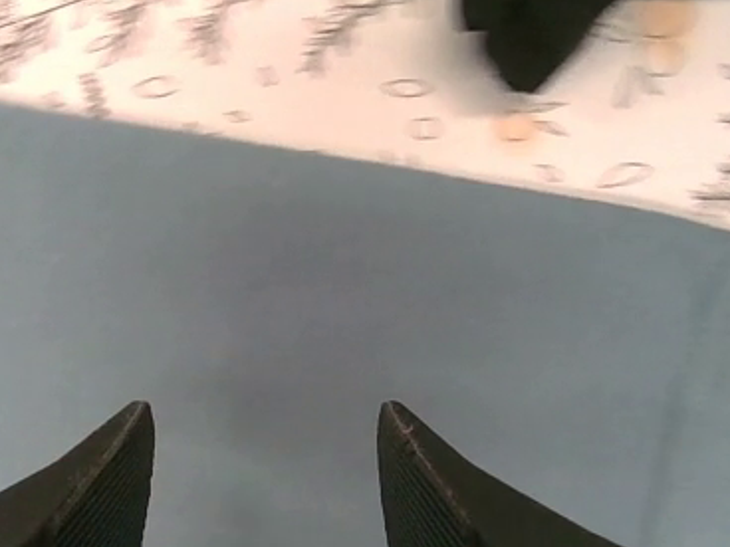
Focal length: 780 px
* **viewer distance to point [373, 268]:** 21cm
* **range to point [518, 143]:** 20cm
* **point [661, 417] distance from viewpoint:** 20cm
* **point [608, 143] distance from lens:** 20cm
* **point [288, 361] depth estimate:** 21cm
